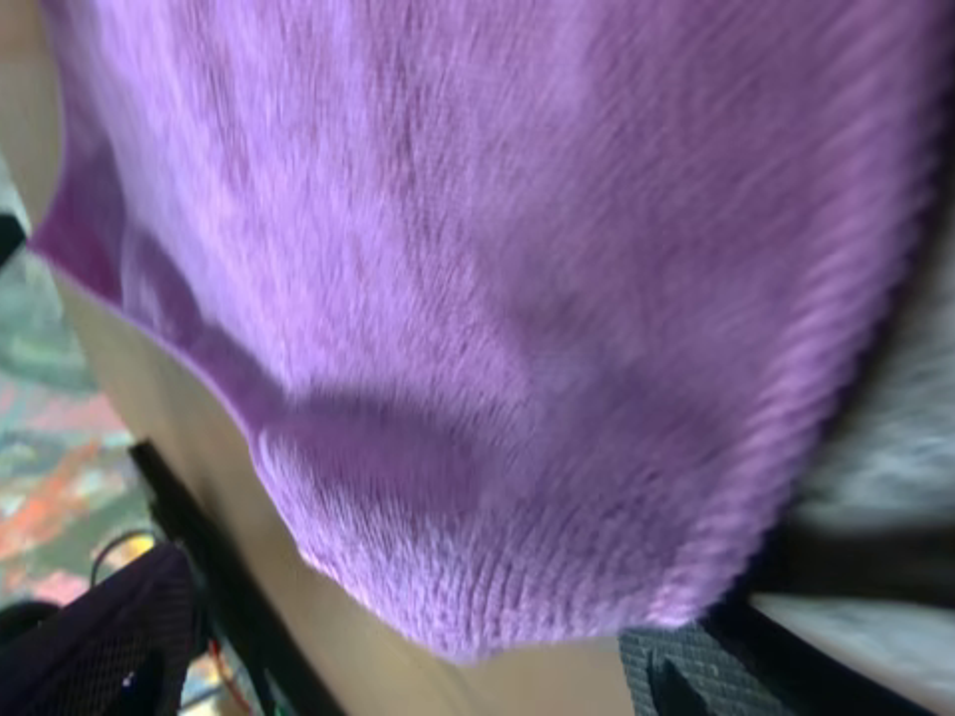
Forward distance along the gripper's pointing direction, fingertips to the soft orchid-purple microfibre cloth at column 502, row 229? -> 0.6 in
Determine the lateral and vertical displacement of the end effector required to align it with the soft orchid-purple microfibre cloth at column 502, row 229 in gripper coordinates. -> 0.5 in right, then 2.0 in up
